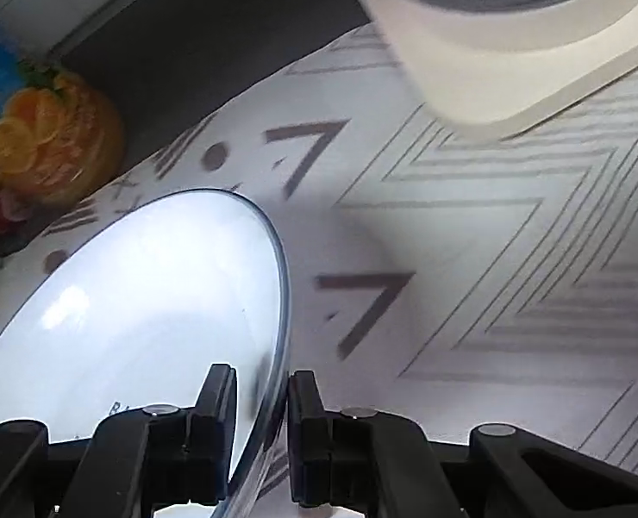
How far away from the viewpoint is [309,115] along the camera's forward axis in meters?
0.307

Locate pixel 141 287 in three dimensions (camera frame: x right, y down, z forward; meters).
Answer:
(-0.054, 0.009, 0.190)

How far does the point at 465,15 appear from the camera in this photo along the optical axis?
0.229 meters

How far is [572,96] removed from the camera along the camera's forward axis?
0.785ft

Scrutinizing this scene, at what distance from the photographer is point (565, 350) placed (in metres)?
0.223

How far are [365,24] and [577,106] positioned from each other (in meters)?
0.119

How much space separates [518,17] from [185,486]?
0.199 meters

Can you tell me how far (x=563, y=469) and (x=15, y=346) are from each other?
182mm

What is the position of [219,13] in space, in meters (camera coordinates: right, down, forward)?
(-0.056, -0.141, 0.348)

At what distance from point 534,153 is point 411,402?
0.112 metres

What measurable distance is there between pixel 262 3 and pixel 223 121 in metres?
0.074

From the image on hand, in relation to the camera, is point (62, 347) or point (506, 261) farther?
point (506, 261)

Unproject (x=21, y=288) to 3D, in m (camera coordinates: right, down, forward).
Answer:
(-0.182, 0.019, 0.366)

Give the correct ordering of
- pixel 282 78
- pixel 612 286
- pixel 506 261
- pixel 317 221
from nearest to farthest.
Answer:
pixel 612 286, pixel 506 261, pixel 317 221, pixel 282 78

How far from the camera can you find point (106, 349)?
0.190m

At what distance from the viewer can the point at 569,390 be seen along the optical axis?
21.8cm

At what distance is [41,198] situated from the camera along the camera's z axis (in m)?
0.356

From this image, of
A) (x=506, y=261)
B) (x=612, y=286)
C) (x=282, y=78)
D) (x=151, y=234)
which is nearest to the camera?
(x=151, y=234)

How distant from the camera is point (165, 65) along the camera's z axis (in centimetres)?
36.0

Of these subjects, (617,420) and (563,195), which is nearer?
(617,420)

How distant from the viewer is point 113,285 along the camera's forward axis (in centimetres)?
19.5

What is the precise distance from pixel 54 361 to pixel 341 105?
0.588 feet

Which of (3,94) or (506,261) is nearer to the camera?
(506,261)
